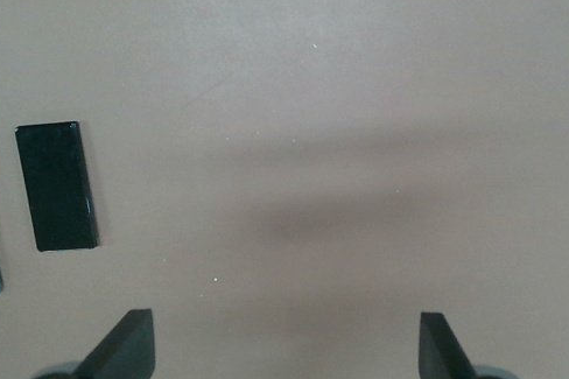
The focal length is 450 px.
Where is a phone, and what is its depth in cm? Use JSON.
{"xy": [50, 147], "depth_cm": 53.2}
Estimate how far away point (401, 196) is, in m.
0.563
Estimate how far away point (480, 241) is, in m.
0.577
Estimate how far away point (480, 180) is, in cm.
56.2
